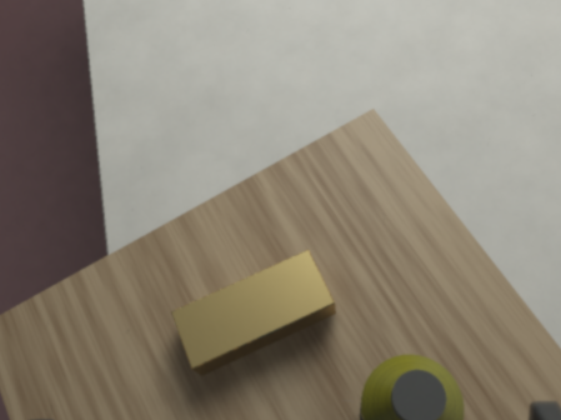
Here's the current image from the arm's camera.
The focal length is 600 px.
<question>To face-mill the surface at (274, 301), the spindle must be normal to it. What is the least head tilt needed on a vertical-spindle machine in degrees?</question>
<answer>0 deg.</answer>
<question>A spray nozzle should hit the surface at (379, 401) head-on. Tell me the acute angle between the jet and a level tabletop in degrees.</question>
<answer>34 deg.</answer>
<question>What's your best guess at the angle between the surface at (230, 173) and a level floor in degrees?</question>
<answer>0 deg.</answer>
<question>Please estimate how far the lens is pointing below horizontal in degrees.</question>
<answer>65 deg.</answer>
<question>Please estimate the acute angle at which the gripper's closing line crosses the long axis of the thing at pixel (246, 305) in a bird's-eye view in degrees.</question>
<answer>22 deg.</answer>
